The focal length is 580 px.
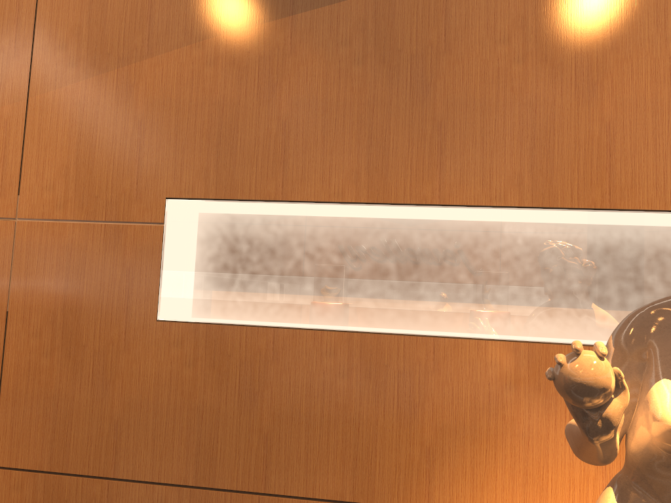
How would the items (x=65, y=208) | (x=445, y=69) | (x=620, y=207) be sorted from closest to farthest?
(x=620, y=207)
(x=445, y=69)
(x=65, y=208)

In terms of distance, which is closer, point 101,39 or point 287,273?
point 287,273

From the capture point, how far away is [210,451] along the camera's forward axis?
1.83 m

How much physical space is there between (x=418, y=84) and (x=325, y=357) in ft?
2.99

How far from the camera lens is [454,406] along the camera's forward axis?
1.74 m

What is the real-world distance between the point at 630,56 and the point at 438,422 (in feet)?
4.10

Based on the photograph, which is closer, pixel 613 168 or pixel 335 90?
pixel 613 168

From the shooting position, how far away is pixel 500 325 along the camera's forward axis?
175 centimetres

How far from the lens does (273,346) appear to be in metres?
1.83

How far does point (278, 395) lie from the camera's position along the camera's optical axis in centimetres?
182

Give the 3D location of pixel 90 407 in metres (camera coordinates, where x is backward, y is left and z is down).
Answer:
(-1.90, 0.80, 0.51)

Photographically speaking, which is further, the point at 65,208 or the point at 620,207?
the point at 65,208

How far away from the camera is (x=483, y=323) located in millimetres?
1755

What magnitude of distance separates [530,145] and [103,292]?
145 cm

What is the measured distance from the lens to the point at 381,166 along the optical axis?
1.84m

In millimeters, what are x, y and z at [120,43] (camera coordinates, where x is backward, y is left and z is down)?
(-2004, 742, -717)

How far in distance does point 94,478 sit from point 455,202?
1.46 meters

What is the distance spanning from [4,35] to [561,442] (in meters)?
2.30

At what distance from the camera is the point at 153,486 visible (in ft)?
6.07

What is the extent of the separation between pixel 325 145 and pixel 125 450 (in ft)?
3.86

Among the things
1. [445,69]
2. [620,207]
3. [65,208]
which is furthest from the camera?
[65,208]

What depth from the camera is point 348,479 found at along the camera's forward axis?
5.79 ft

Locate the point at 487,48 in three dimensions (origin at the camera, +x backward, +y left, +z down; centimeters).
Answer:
(-182, -48, -64)
